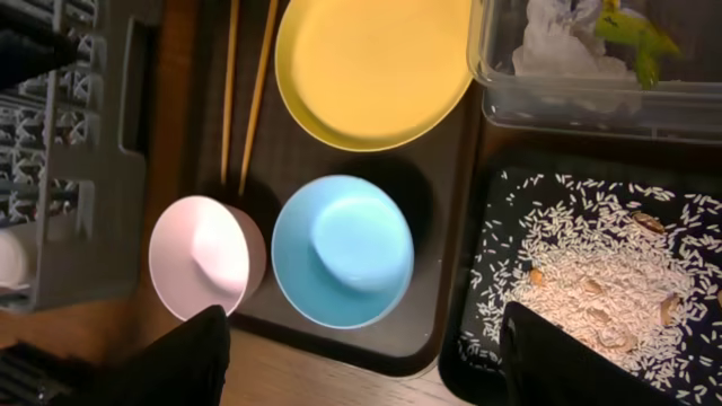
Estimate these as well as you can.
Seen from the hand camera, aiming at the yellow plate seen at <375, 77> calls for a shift up.
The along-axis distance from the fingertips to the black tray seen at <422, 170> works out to twenty-two centimetres.
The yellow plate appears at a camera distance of thirty-three centimetres.
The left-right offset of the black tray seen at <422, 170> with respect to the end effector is five centimetres right.
